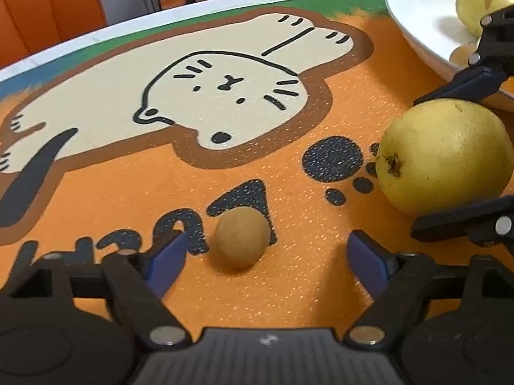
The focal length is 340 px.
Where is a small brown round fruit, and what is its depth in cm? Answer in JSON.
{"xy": [242, 230], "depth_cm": 15.3}
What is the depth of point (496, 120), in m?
0.14
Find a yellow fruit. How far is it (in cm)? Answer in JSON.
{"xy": [447, 154], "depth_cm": 12.9}
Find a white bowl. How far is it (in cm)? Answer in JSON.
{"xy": [420, 2], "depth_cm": 27.2}
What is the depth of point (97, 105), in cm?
25.0
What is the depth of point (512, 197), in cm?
10.8
